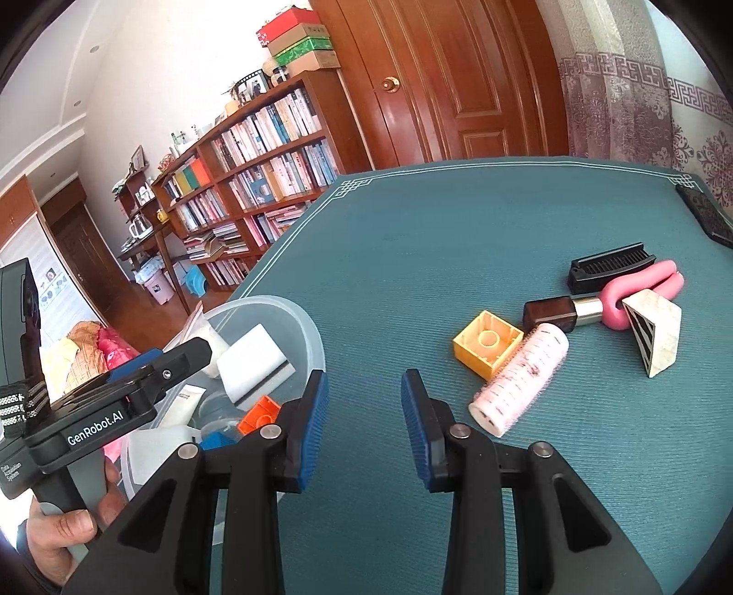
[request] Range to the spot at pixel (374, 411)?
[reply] approx. 0.170 meters
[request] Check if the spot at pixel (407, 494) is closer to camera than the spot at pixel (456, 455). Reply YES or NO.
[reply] NO
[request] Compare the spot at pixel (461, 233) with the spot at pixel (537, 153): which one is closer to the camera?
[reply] the spot at pixel (461, 233)
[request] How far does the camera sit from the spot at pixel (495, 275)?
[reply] approx. 0.218 meters
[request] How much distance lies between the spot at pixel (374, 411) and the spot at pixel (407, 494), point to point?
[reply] approx. 0.059 meters
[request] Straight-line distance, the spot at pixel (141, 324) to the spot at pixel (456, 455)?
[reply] approx. 3.324 meters
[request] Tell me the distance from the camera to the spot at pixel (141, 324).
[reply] approx. 2.354 meters
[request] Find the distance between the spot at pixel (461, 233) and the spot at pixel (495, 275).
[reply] approx. 0.079 meters
